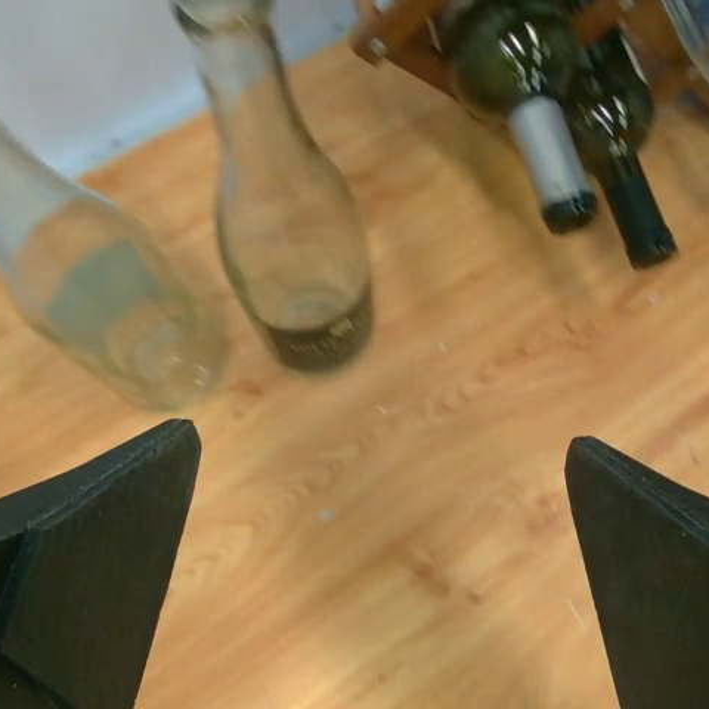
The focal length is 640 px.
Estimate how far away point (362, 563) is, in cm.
42.1
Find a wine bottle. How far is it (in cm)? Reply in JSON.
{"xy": [511, 50], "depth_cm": 34.5}
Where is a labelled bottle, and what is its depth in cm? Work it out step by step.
Pixel: (294, 250)
Edges: (219, 191), (337, 168)
Apparent size = sqrt((337 - 219)^2 + (191 - 168)^2) = 120 px
Physical size: about 5.8 cm
Depth = focal length * physical size / apparent size = 640 * 5.8 / 120 = 30.9 cm
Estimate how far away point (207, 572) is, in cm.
42.1
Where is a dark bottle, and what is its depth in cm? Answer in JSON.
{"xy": [607, 104], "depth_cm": 41.6}
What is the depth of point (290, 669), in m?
0.400
